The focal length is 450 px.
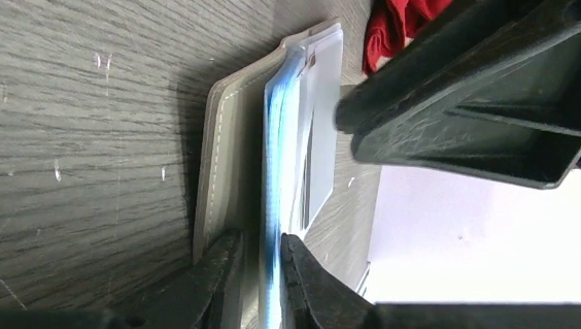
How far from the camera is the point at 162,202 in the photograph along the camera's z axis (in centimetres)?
11.1

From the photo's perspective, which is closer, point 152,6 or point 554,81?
point 152,6

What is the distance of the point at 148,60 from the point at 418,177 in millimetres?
628

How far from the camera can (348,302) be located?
8.4cm

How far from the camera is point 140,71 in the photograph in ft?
0.32

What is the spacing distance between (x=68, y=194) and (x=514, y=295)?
718mm

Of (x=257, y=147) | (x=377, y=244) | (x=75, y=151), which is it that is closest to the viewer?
(x=75, y=151)

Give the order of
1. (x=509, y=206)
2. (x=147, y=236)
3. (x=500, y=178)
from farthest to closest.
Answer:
(x=509, y=206)
(x=500, y=178)
(x=147, y=236)

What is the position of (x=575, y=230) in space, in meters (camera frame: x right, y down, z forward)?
(0.397, 0.093, 0.635)

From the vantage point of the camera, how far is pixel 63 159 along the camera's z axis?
78mm

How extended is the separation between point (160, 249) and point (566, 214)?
673 mm

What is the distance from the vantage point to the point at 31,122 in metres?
0.07

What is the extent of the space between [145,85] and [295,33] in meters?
0.11

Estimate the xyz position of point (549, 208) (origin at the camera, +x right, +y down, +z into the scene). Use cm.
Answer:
(36.4, 6.3, 64.2)

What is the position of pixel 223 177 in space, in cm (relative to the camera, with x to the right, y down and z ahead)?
(-2.0, 0.4, 13.0)

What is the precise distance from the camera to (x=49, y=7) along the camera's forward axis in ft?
0.23

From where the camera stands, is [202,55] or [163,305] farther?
[202,55]

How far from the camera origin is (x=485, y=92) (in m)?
0.16

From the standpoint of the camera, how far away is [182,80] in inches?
4.45

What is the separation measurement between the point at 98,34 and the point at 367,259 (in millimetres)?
634

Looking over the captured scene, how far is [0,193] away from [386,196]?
0.66 m

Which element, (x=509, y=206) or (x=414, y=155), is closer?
(x=414, y=155)

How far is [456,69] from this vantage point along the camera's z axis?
15.2 cm
